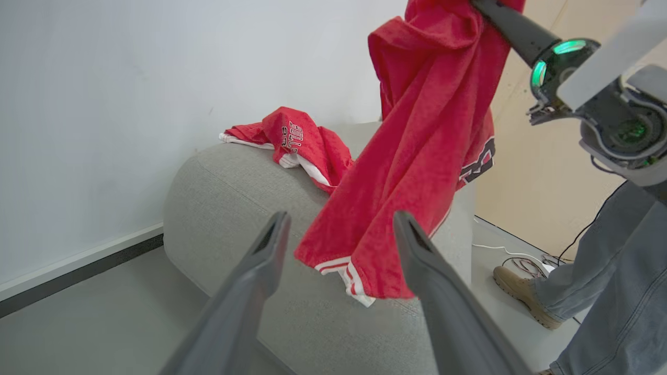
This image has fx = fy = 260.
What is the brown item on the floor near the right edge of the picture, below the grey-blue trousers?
A shoe or boot

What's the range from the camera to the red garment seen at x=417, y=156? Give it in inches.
8.7 in

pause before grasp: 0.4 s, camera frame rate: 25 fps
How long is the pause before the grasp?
The pause before the grasp is 0.4 s.

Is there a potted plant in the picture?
No

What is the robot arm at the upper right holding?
A red piece of clothing

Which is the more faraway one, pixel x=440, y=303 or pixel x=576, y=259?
pixel x=576, y=259

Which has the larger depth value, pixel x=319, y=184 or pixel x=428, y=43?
pixel x=319, y=184

